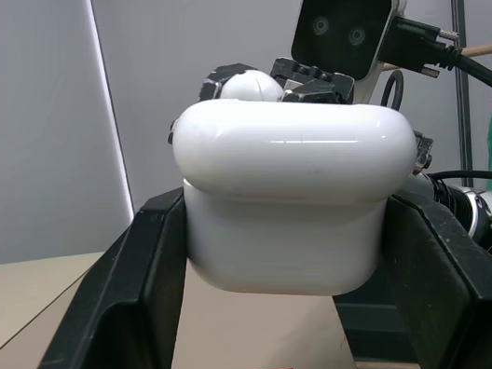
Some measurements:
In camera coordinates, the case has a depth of 0.079 meters.
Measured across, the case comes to 0.047 meters.
